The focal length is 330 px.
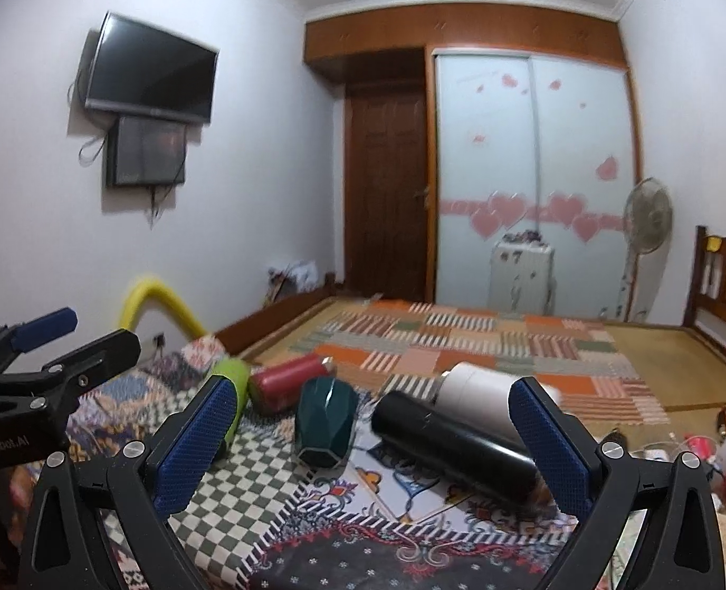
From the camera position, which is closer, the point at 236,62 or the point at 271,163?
the point at 236,62

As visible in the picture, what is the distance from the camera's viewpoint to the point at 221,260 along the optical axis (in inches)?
65.25

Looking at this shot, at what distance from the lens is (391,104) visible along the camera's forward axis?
2596 mm

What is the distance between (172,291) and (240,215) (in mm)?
680

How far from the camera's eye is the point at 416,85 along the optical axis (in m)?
2.464

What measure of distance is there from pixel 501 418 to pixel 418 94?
2.928 metres

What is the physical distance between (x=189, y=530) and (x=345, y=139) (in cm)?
310.7

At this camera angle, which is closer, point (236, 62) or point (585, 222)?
point (236, 62)

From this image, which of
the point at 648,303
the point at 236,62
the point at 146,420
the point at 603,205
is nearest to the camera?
the point at 146,420

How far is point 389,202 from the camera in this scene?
2851mm

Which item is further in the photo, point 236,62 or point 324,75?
point 324,75

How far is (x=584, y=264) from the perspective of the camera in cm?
188.9

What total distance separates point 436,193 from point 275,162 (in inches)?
44.23

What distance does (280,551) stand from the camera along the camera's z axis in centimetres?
19.6

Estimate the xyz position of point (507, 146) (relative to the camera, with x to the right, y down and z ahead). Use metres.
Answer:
(0.979, -1.009, 1.895)

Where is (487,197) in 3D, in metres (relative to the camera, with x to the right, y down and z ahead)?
(0.846, -0.662, 2.039)

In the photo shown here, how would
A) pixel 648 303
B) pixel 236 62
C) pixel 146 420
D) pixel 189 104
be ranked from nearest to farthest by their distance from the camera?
pixel 146 420, pixel 189 104, pixel 236 62, pixel 648 303

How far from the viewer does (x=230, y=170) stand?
1613mm

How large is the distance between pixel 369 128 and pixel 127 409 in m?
2.908

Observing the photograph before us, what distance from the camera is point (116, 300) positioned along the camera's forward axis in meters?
1.029

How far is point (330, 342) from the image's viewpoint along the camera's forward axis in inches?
43.49

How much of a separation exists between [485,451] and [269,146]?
2155mm

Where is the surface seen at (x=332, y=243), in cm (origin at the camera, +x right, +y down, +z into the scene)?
(-29.2, -49.2, 309.3)
